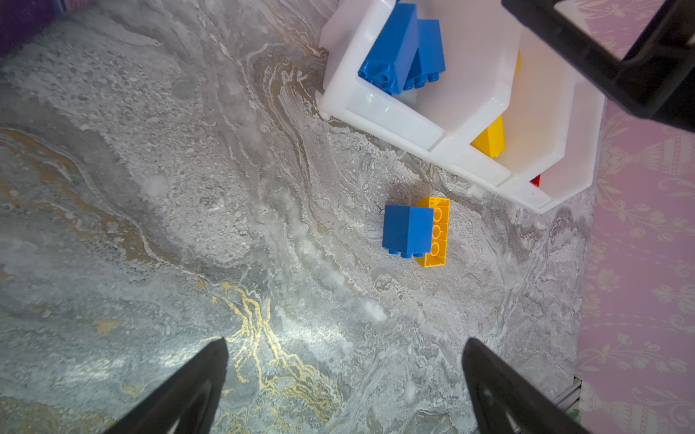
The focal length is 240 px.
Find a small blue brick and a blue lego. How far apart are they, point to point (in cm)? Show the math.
Small blue brick: at (428, 65), depth ~ 20.0 cm
Blue lego: at (409, 222), depth ~ 20.7 cm
Offset in the image plane ~ 12.1 cm
Depth offset = 20.7 - 20.0 = 0.7 cm
Total distance = sqrt(offset in the image plane**2 + depth offset**2) = sqrt(12.1**2 + 0.7**2) = 12.1 cm
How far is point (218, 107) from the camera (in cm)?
15.4
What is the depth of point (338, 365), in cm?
21.6
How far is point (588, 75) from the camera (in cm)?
10.1
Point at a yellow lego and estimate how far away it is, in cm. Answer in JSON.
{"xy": [435, 258], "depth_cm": 24.7}
